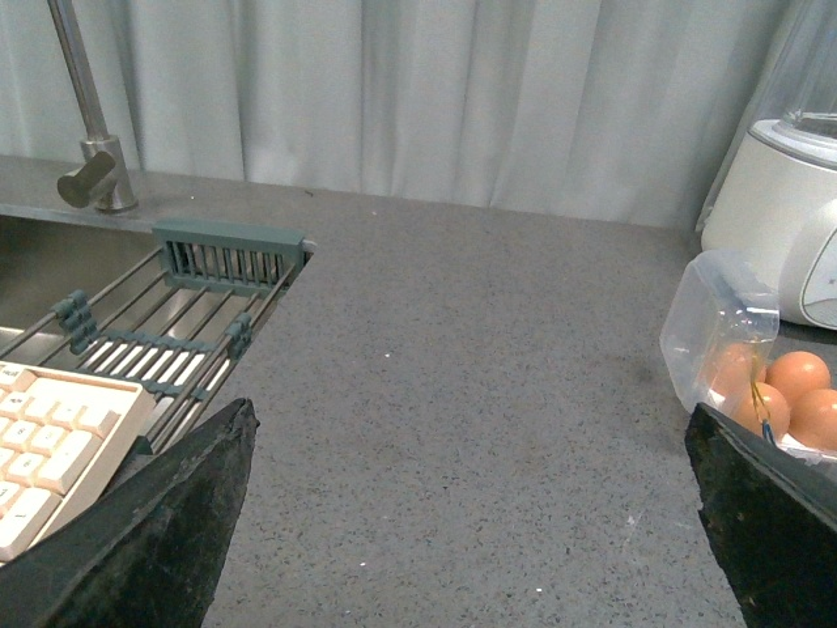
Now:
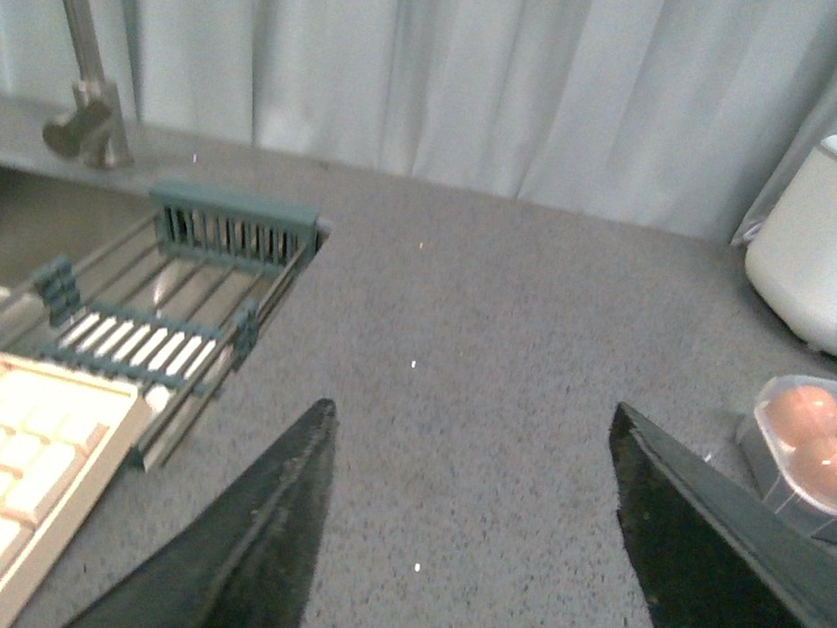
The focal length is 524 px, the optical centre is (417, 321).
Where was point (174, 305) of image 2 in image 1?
[179, 328]
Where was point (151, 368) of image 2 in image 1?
[160, 381]
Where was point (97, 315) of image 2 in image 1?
[111, 342]
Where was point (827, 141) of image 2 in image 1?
[755, 127]
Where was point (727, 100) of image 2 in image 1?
[669, 98]
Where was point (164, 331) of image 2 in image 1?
[171, 351]
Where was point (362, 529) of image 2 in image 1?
[338, 489]
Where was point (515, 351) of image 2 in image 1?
[481, 338]
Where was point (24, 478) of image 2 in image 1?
[52, 457]
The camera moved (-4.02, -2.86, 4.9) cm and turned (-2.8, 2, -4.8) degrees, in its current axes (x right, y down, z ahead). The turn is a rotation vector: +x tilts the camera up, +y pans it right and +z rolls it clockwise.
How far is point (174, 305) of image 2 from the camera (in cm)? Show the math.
Match in image 1: (179, 328)
Lens distortion: small
Corrected for the turn = (179, 328) rotated by (2.8, -2, 4.8) degrees = (158, 281)
Shift in y = 281 - 305 = -24 px
Pixels from centre = 281 - 321 = -40 px
Depth = (focal length * move down - pixels from centre * move ahead) / shift = (524 * (-2.86) - (-40) * 4.9) / (-24) = (-1498.64 - (-196)) / (-24) = -1302.64 / (-24) = 54.3 cm
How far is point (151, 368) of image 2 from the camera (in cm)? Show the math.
Match in image 1: (160, 381)
Lens distortion: small
Corrected for the turn = (160, 381) rotated by (2.8, -2, 4.8) degrees = (135, 333)
Shift in y = 333 - 368 = -35 px
Pixels from centre = 333 - 321 = 12 px
Depth = (focal length * move down - pixels from centre * move ahead) / shift = (524 * (-2.86) - 12 * 4.9) / (-35) = (-1498.64 - 58.8) / (-35) = -1557.44 / (-35) = 44.5 cm
